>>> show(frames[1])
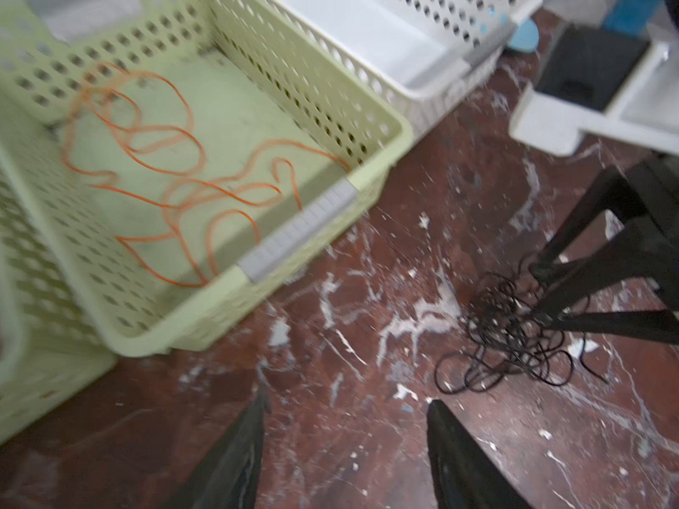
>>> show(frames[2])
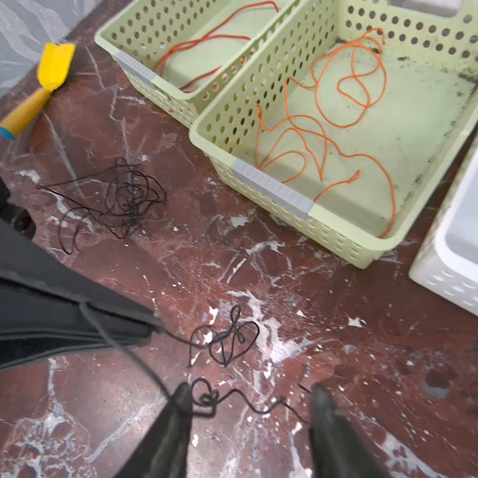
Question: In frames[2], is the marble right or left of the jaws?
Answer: right

